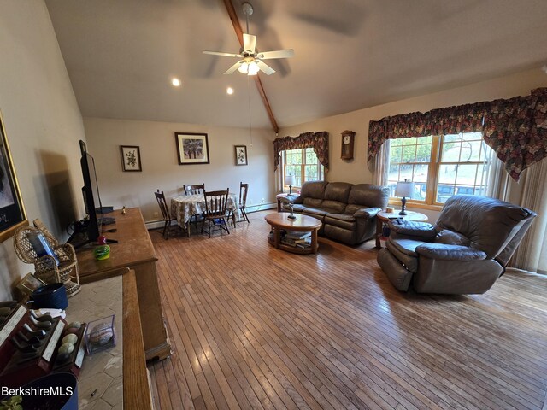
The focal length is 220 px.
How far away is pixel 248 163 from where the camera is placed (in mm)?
6480

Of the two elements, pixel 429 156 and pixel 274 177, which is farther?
pixel 274 177

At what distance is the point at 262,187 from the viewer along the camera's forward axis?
6871 mm

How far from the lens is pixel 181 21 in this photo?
3.32 meters

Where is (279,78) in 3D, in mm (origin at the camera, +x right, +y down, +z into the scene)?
(112, -2549, 4469)

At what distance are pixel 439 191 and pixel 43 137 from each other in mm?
4933

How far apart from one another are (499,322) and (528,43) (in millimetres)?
2916

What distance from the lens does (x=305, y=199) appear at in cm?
534

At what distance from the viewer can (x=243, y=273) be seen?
3023 mm

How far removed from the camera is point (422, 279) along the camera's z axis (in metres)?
2.35

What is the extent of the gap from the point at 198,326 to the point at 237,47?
4.32m

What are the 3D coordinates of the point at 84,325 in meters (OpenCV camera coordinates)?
(-0.74, 0.48, 0.87)

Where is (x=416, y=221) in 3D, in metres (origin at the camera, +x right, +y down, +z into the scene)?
(2.01, 0.23, 3.13)

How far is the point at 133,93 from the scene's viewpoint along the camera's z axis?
4297 millimetres

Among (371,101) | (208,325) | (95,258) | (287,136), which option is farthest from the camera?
(287,136)

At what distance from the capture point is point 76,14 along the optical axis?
9.62 ft

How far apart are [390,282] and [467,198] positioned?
136 cm

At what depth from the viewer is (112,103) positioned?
14.3 feet

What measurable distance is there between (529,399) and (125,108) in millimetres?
6464

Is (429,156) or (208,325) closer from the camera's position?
(208,325)

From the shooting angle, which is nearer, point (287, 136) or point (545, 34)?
point (545, 34)

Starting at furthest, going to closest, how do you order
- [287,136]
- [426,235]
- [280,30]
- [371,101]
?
[287,136]
[371,101]
[280,30]
[426,235]

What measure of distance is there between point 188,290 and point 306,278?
146 cm
